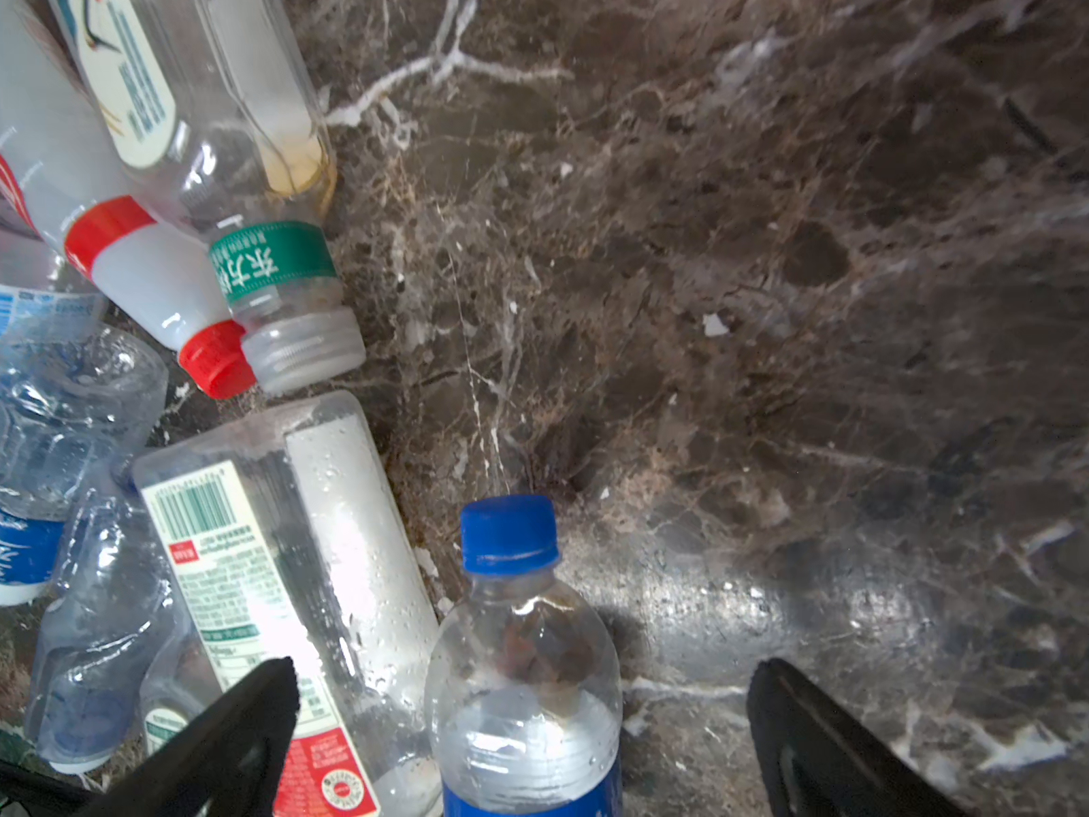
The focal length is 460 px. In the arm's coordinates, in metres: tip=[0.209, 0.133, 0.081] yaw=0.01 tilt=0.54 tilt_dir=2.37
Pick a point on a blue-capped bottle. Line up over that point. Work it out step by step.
Blue-capped bottle: pixel (523, 682)
Spot straight below the gripper: (603, 555)
Gap right in the image ≈ -0.012 m
Gap up in the image ≈ -0.021 m
Image right, in the arm's axes = (cos(yaw), sin(yaw)) = (cos(0.01), sin(0.01)) = (1.000, 0.010)
Image up, in the arm's axes = (-sin(yaw), cos(yaw)) = (-0.010, 1.000)
Move = gap right × image right + gap up × image up = -0.012 × (1.000, 0.010) + (-0.021) × (-0.010, 1.000) = (-0.012, -0.021) m
Target = tip + move = (0.209, 0.133) + (-0.012, -0.021) = (0.197, 0.112) m
Distance to move = √((-0.012)² + (-0.021)²) = 0.024 m
Lined up already (within 0.02 m)? 0.024 ≥ 0.02, so no
